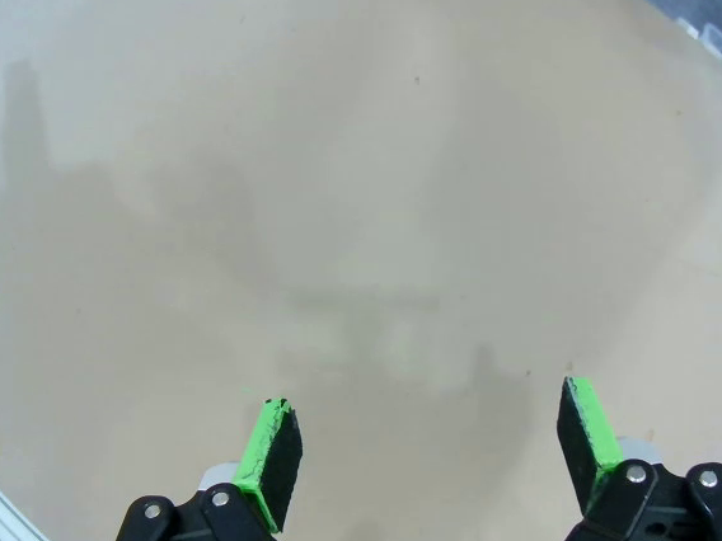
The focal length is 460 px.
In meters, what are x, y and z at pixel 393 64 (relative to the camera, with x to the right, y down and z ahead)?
(0.019, -0.128, 0.266)

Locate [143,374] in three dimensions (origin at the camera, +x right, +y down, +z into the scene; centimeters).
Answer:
(-12.4, 5.7, 23.6)

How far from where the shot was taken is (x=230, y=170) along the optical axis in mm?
254

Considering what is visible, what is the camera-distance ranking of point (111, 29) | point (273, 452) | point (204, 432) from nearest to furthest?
point (273, 452) → point (204, 432) → point (111, 29)

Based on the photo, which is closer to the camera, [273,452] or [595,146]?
[273,452]

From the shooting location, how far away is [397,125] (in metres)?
0.259

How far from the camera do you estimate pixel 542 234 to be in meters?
0.251

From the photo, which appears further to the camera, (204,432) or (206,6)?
(206,6)

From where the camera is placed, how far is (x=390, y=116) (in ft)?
0.853

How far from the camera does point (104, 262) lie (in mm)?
245

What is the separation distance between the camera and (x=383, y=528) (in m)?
0.225

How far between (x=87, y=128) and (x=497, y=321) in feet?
0.932

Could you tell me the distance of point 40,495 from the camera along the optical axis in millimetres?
223

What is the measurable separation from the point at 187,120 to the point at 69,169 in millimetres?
88

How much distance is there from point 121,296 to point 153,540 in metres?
0.194

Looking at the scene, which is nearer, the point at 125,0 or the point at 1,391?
the point at 1,391

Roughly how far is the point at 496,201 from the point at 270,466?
7.78 inches

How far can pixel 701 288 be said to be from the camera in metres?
0.247

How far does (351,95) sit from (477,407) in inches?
7.57

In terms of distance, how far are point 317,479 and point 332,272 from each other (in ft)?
0.369

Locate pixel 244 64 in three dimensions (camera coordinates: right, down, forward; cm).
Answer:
(-7.4, -13.0, 26.5)

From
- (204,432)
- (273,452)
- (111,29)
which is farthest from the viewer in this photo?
(111,29)

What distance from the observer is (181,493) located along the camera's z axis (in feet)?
0.742
